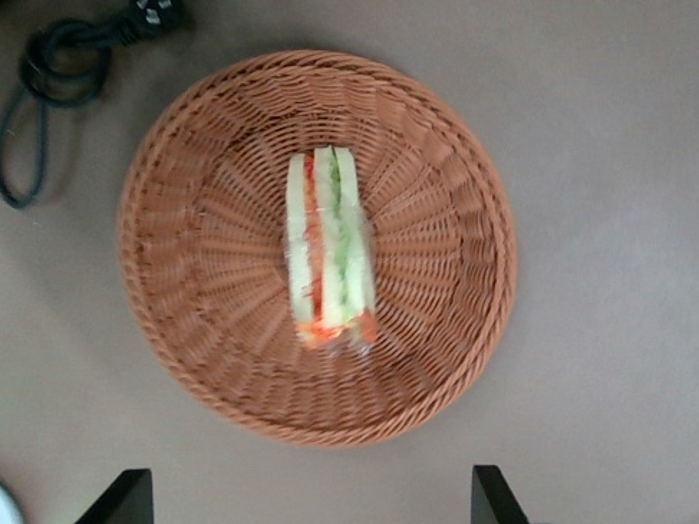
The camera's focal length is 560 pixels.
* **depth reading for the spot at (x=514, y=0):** 38.9 cm
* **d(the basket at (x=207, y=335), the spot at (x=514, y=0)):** 35.0 cm
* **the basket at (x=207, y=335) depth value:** 46.6 cm
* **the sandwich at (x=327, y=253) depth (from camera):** 35.1 cm
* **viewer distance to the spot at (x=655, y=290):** 42.0 cm
